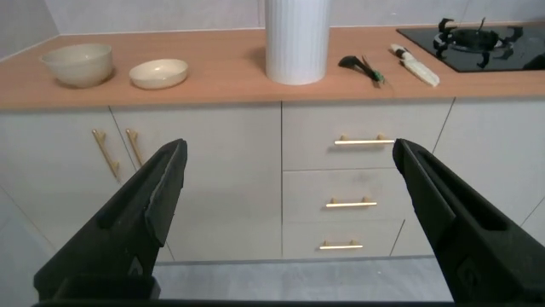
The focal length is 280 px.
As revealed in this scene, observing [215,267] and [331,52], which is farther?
[215,267]

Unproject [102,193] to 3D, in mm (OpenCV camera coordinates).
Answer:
(-479, 112, 777)

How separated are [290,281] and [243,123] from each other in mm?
666

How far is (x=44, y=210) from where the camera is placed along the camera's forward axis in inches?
32.14

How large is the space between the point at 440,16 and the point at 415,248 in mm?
851

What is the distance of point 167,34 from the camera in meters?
1.008

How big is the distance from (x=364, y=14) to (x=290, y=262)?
3.140ft

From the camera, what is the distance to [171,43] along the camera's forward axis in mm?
909

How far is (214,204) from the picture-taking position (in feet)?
2.627

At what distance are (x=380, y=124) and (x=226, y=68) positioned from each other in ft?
1.295

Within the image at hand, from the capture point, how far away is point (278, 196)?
77.9 centimetres

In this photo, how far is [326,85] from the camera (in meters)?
0.603

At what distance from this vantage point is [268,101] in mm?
595

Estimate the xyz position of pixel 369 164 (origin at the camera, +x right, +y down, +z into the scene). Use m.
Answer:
(0.247, 0.028, 0.717)

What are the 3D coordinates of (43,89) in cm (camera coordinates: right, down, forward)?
(-52.3, -14.6, 62.6)

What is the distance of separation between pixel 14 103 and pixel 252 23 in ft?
2.445

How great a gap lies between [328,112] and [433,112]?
241mm

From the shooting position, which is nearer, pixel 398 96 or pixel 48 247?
pixel 398 96

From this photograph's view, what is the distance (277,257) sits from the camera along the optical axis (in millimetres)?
967

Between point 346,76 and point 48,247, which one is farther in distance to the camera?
point 48,247

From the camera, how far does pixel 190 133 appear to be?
0.647 m
